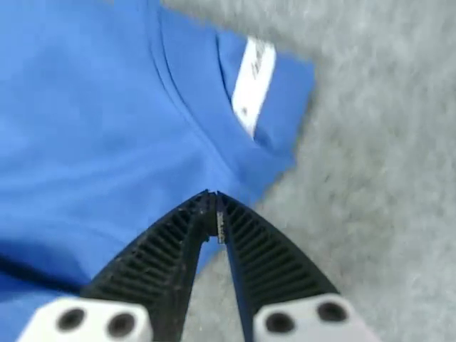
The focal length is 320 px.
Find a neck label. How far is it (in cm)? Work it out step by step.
Pixel: (253, 79)
Edges: (242, 124), (264, 42)
Size in pixels = sqrt((264 - 242)^2 + (124 - 42)^2) = 85 px
True size: about 3.5 cm
Distance from the camera = focal length * true size / size in pixels = 320 * 3.5 / 85 = 13.2 cm
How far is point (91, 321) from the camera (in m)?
0.072
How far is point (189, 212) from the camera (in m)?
0.119
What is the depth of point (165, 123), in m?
0.144
